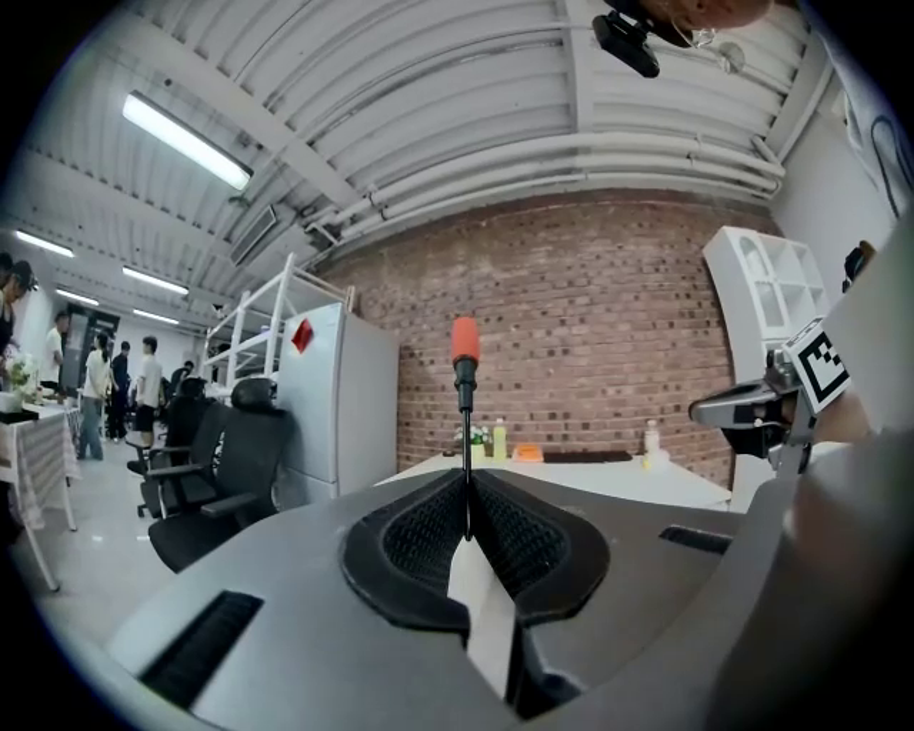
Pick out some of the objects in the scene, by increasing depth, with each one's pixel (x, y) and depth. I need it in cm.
- white bottle: [651, 436]; 84.0 cm
- white refrigerator: [337, 373]; 91.2 cm
- yellow-green bottle: [500, 431]; 110.5 cm
- white metal rack: [293, 291]; 130.4 cm

